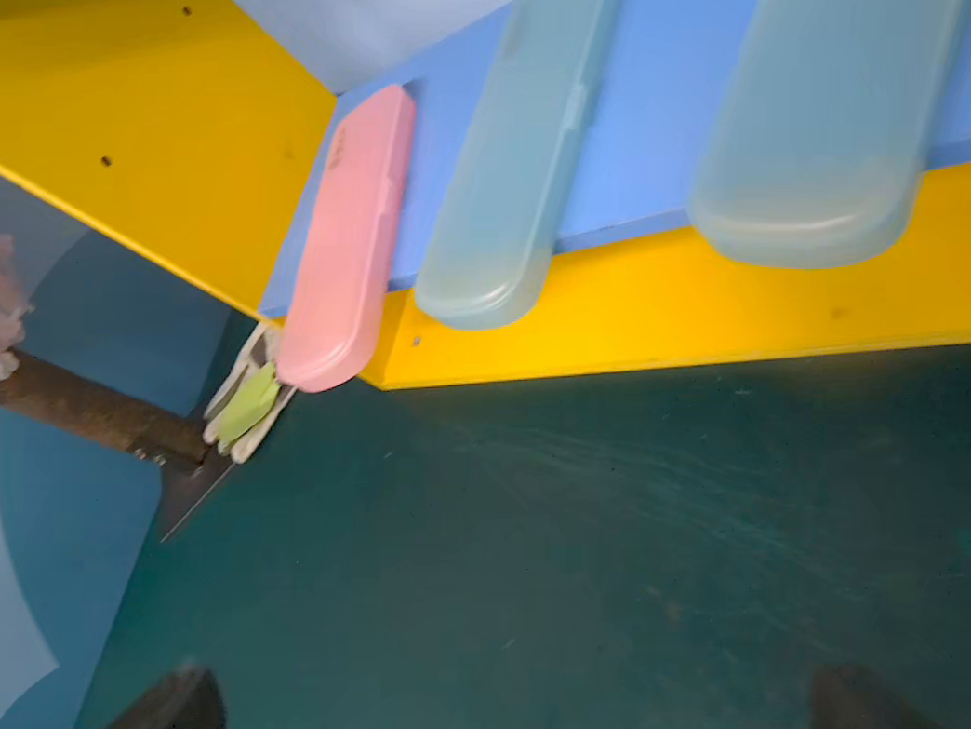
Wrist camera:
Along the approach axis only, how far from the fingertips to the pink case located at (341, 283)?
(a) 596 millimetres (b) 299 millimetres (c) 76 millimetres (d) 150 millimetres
b
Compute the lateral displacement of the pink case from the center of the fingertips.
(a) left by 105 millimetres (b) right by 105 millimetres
a
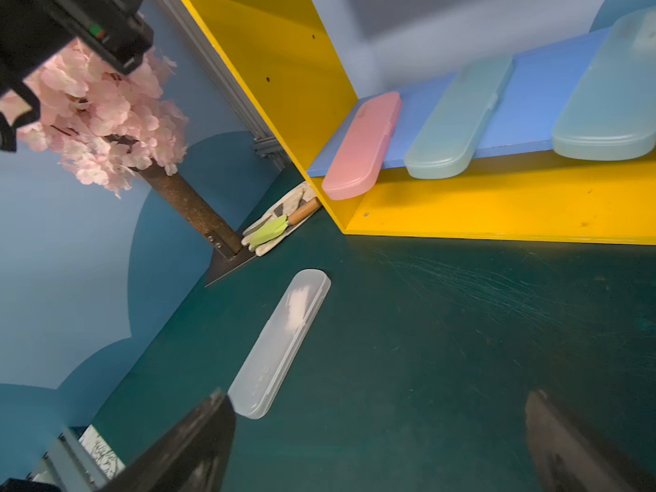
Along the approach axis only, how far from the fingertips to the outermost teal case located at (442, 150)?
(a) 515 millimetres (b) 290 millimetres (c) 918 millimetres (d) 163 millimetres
b
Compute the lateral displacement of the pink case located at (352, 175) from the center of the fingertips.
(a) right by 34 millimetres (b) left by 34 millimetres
b
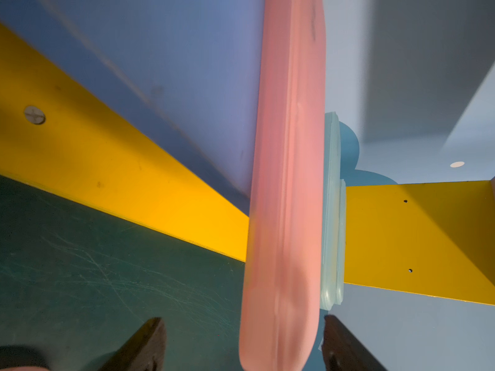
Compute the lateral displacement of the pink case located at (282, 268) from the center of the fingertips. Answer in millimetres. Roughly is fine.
right by 14 millimetres
